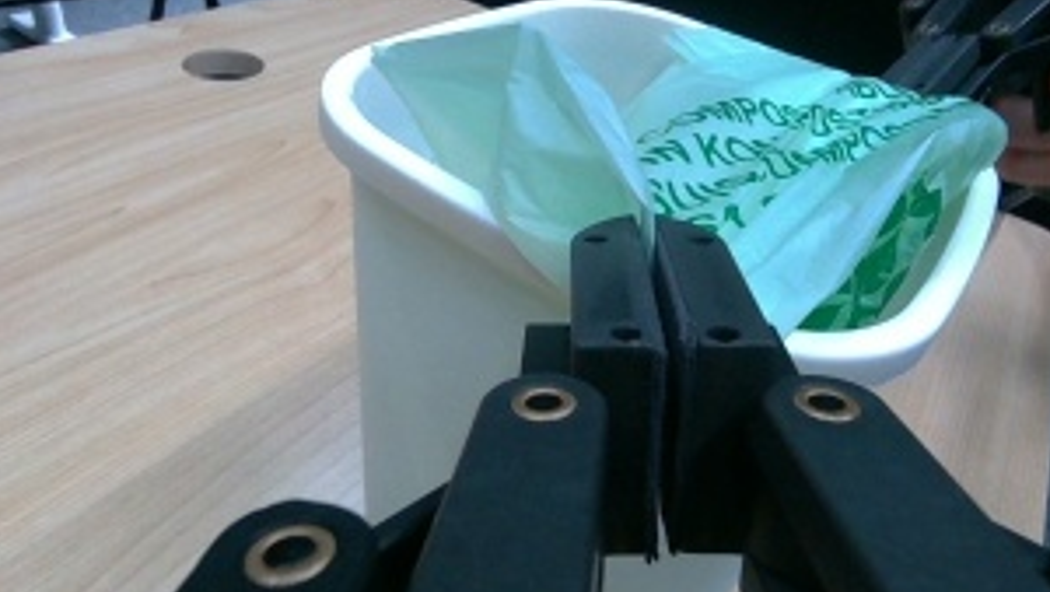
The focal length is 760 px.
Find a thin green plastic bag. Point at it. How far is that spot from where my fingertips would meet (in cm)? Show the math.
Where the fingertips would meet: at (639, 303), depth ~ 11.2 cm
Thin green plastic bag: at (764, 145), depth ~ 15.7 cm
Forward = object depth - fingertip depth = 15.7 - 11.2 = 4.5 cm
Right of the fingertips ~ 3.0 cm
Down from the fingertips ~ -3.0 cm
Distance = sqrt(forward**2 + right**2 + down**2) = sqrt(4.5**2 + 3.0**2 + (-3.0)**2) = 6.2 cm
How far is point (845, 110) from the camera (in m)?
0.165
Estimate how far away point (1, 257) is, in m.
0.315
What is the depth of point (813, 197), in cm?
14.0
